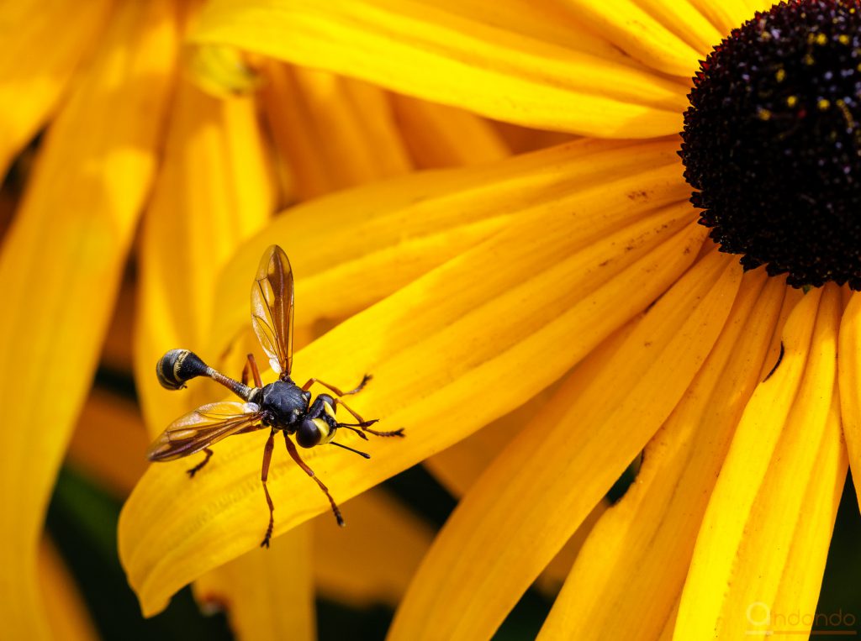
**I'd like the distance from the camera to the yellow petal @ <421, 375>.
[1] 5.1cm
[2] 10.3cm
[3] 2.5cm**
[2] 10.3cm

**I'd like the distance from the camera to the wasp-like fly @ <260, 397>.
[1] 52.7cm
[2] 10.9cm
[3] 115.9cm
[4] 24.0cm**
[2] 10.9cm

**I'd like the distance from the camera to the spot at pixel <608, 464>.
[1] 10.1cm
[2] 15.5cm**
[1] 10.1cm

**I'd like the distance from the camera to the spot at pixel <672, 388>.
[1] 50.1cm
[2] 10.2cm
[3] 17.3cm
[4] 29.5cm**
[2] 10.2cm

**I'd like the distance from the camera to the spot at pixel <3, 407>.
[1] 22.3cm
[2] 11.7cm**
[2] 11.7cm

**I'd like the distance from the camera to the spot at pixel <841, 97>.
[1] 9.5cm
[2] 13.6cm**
[1] 9.5cm

